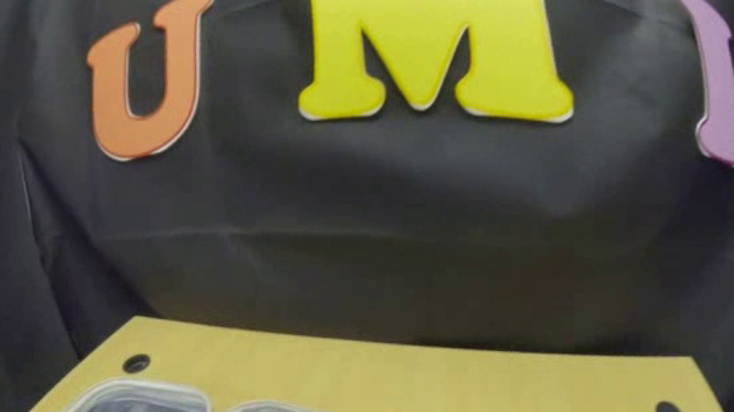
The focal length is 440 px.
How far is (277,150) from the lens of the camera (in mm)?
625

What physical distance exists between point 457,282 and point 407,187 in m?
0.175

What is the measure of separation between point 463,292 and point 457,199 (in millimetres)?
159

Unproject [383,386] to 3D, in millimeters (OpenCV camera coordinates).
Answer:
(25, 266, 530)

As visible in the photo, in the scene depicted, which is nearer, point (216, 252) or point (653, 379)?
point (653, 379)

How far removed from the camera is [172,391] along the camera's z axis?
17.59 inches

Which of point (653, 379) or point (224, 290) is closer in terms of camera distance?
point (653, 379)

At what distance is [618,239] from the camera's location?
571mm

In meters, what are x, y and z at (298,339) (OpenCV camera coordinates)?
(-0.108, 0.239, 0.659)

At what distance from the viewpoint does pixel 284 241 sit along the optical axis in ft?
2.123

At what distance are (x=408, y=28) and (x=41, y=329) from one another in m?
0.836

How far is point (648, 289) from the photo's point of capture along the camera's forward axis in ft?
1.895

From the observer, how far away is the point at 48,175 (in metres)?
0.619

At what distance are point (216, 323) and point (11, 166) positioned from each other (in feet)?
1.736

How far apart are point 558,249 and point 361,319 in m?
0.328

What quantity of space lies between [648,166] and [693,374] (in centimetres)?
37.2

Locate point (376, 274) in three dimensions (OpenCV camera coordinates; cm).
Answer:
(1.6, 11.5, 64.3)

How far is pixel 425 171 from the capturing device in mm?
602

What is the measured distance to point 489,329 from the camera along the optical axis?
2.086 feet

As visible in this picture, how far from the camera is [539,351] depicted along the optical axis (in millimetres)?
628
